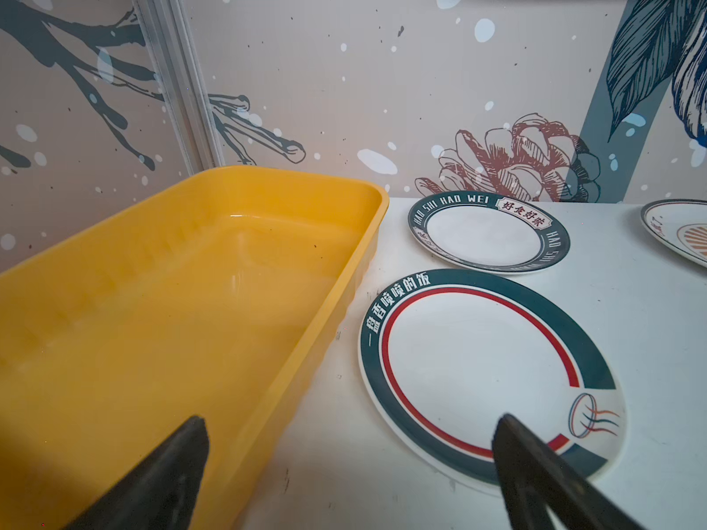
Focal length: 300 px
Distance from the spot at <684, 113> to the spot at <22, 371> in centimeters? 75 cm
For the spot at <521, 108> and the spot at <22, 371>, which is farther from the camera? the spot at <521, 108>
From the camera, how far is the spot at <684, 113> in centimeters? 39 cm
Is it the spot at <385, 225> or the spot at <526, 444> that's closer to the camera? the spot at <526, 444>
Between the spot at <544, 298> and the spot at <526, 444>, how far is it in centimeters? 22 cm
